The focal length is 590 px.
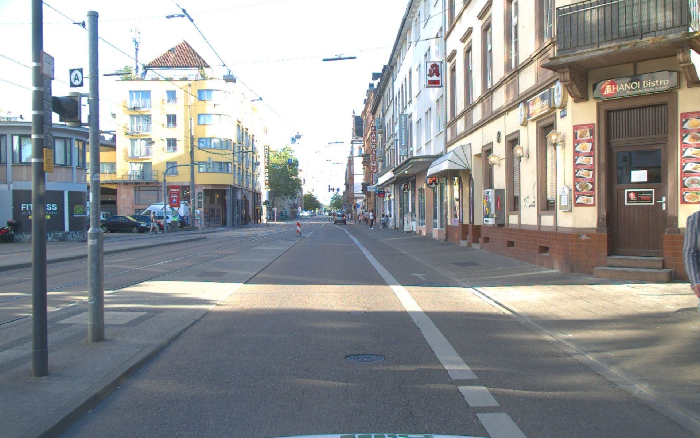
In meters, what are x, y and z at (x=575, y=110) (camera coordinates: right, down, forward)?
(4.71, -2.13, 12.59)

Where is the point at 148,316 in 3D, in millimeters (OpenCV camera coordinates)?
(-2981, 1382, 8470)

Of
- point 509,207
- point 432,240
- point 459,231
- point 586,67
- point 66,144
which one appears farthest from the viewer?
point 66,144

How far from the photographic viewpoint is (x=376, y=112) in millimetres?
69777

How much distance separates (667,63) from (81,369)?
11.3m

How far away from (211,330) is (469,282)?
21.7ft

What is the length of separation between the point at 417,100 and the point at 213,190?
41434mm

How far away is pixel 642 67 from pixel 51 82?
1076cm

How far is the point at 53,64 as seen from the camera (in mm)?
5211

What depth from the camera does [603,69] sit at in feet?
40.1

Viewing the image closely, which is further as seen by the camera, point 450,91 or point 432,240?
point 432,240

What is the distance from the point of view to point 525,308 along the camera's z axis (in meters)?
9.23

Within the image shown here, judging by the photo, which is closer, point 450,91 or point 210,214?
point 450,91

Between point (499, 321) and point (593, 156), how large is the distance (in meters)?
5.64

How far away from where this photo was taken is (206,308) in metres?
9.27

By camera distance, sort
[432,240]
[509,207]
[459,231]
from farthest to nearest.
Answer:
1. [432,240]
2. [459,231]
3. [509,207]

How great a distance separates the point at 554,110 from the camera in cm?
1364

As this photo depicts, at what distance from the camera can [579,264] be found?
12.5 m

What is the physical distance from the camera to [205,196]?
235 ft

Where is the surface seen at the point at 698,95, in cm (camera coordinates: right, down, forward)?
(646, -215, 1109)

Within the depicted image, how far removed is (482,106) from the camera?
20231 millimetres

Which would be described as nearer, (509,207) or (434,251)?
(509,207)

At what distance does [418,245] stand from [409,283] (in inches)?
527
